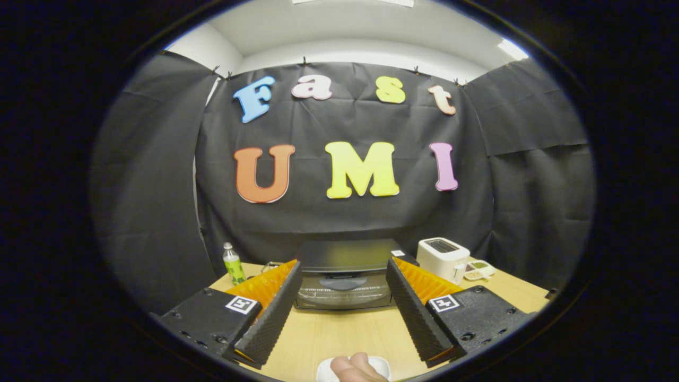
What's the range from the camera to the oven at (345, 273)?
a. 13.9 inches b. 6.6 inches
a.
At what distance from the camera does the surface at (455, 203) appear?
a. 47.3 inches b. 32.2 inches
b.
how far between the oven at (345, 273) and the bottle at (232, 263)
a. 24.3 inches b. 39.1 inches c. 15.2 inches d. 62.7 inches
c.
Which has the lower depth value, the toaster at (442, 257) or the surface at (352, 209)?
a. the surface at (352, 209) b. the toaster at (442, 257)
b.
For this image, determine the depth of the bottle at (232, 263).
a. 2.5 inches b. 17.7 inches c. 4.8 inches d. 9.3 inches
b.
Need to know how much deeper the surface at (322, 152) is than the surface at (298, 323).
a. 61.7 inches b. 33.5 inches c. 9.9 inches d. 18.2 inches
d.
